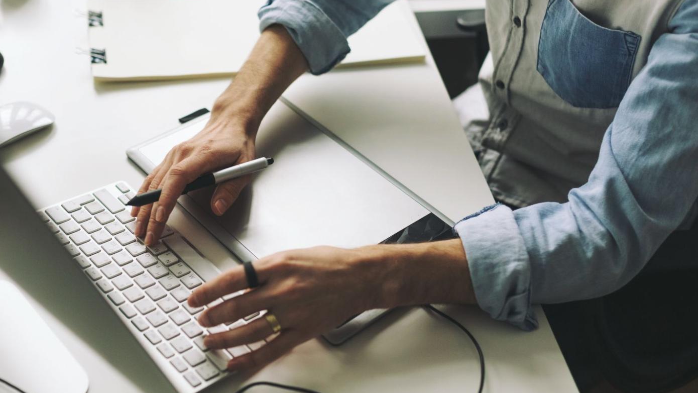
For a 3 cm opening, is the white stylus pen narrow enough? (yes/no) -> Yes.
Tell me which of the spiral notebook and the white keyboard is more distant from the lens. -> The spiral notebook.
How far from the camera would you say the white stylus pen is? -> Approx. 100.6 cm.
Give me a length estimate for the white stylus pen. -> Approx. 14.9 cm.
